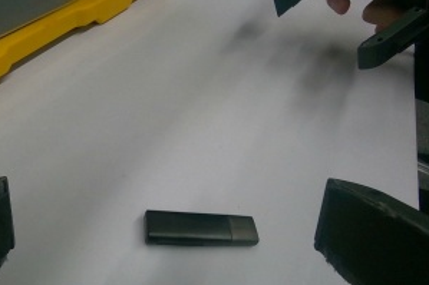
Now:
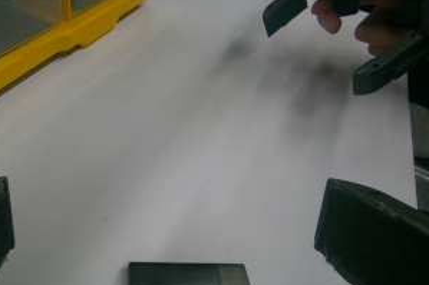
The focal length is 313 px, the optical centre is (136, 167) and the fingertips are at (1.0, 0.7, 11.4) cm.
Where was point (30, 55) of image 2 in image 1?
[52, 26]
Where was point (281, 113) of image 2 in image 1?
[289, 91]
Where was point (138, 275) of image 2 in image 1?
[154, 222]
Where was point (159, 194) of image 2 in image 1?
[174, 155]
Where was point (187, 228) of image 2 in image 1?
[199, 185]
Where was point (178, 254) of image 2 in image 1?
[191, 205]
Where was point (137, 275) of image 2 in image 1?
[153, 221]
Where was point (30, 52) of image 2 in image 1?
[52, 23]
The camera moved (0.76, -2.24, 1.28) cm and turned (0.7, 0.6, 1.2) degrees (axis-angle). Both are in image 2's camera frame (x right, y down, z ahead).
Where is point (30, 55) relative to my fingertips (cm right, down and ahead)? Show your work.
Match in image 1: (52, 26)
Lens distortion: small
With the camera's turn undone = (52, 26) rotated by (-0.7, -0.6, -1.2) degrees = (46, 32)
Disparity in y = 32 - 55 = -23 px
Pixels from centre = 32 - 167 = -135 px
Depth = (focal length · move down - pixels from centre · move ahead) / disparity = (313 · (-2.24) - (-135) · 1.28) / (-23) = (-701.12 - (-172.8)) / (-23) = -528.32 / (-23) = 23.0 cm
Right of the camera ≈ -7.8 cm
Down from the camera ≈ -8.4 cm
Offset = (right, down, depth) - fingertips = (-7.8, -8.4, 23.0) - (1.0, 0.7, 11.4) = (-8.8, -9.1, 11.6) cm
Is that point where the fingertips would close? no
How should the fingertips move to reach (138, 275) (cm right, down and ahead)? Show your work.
Match in image 1: (154, 222)
Lens distortion: small
With the camera's turn undone = (154, 222) rotated by (-0.7, -0.6, -1.2) degrees = (152, 226)
Disparity in y = 226 - 275 = -49 px
Pixels from centre = 226 - 167 = 59 px
Depth = (focal length · move down - pixels from centre · move ahead) / disparity = (313 · (-2.24) - 59 · 1.28) / (-49) = (-701.12 - 75.52) / (-49) = -776.64 / (-49) = 15.8 cm
Right of the camera = (x - centre x) · depth / focal length = (138 - 136) · 15.8 / 313 = 0.1 cm
Down from the camera = (y - centre y) · depth / focal length = (275 - 167) · 15.8 / 313 = 5.5 cm
Offset = (right, down, depth) - fingertips = (0.1, 5.5, 15.8) - (1.0, 0.7, 11.4) = (-0.9, 4.8, 4.4) cm
Is that point where the fingertips would close? no
